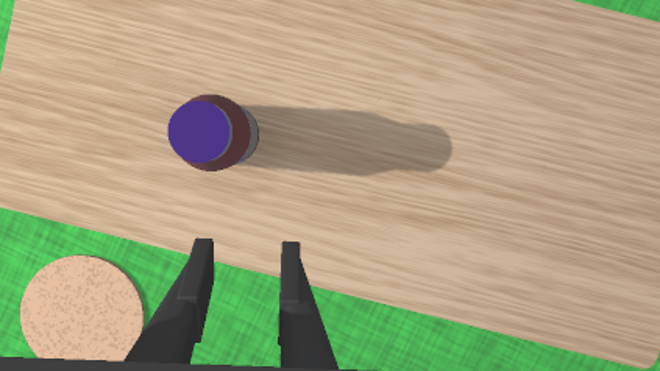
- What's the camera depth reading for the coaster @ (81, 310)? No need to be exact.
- Maybe 36 cm.
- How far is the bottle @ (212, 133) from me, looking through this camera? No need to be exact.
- Close to 25 cm.
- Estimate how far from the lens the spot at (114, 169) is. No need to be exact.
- Maybe 36 cm.
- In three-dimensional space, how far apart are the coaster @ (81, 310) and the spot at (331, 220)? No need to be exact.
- Roughly 19 cm.
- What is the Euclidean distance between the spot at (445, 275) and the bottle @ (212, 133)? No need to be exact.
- roughly 21 cm
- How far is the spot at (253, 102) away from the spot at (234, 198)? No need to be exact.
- It comes to 7 cm.
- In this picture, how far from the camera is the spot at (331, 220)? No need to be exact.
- It's roughly 37 cm from the lens.
